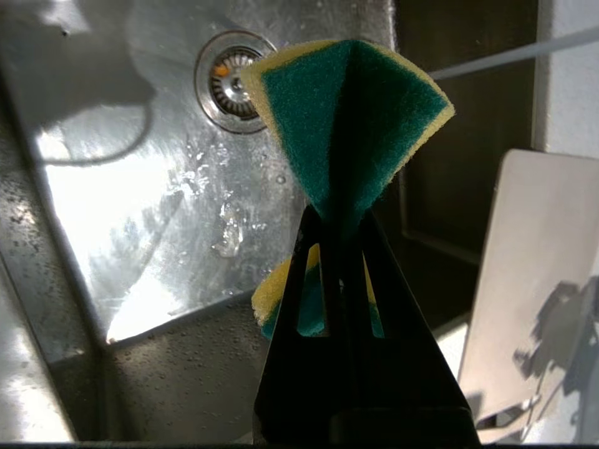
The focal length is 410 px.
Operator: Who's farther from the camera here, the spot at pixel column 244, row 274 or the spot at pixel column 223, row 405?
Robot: The spot at pixel column 244, row 274
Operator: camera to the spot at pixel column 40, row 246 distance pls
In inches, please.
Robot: 13.2 in
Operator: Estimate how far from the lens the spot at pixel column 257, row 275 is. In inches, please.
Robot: 21.5 in
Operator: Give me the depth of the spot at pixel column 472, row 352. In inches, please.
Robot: 18.0 in
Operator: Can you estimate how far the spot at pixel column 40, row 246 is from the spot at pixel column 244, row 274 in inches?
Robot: 9.8 in
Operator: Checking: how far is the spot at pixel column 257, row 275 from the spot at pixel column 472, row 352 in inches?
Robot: 11.0 in
